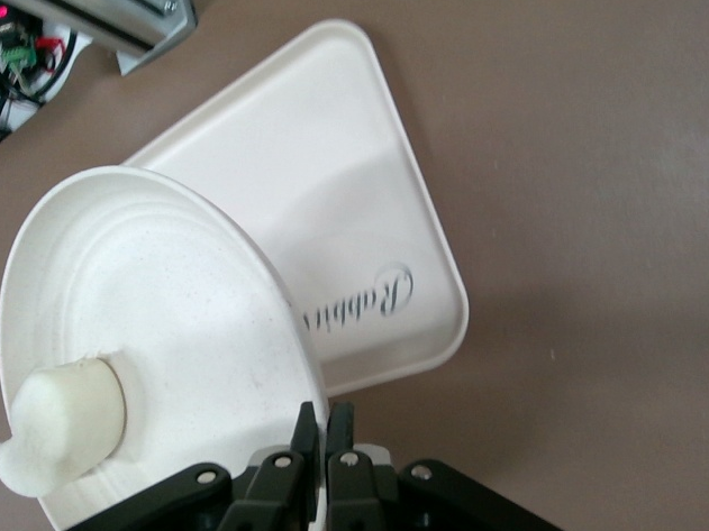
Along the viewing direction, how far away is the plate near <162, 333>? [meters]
0.183
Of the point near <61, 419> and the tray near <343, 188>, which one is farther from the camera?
tray
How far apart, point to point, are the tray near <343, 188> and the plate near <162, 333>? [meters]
0.142
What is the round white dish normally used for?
It is normally used for holding or serving food.
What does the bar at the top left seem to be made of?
Silvery metal, likely aluminium.
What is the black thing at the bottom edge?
It is a robot gripper with two black fingers.
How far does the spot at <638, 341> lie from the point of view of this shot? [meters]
0.213
